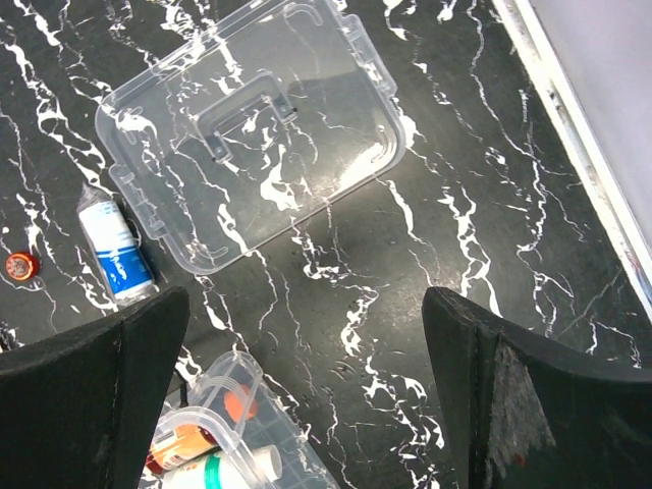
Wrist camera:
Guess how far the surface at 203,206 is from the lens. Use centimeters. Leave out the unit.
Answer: 35.8
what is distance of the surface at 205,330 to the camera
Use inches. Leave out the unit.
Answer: 14.6
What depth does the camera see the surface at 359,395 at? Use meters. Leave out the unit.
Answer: 0.375
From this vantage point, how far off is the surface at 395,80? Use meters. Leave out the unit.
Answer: 0.340
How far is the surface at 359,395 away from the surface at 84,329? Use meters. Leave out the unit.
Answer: 0.315
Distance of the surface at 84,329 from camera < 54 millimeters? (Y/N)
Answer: N
